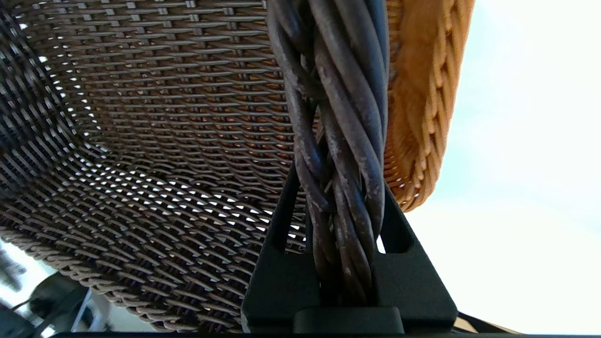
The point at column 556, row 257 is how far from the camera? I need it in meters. It's 0.297 meters away.
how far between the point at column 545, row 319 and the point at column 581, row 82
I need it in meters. Looks like 0.254 meters.
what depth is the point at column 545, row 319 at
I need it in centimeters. 32.8 centimeters from the camera.
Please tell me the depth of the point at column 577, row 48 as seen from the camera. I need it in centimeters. The camera is 22.4 centimeters from the point at column 577, row 48.
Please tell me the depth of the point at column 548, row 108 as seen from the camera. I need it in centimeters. That's 24.7 centimeters.
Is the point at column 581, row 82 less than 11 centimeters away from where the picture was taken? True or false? false
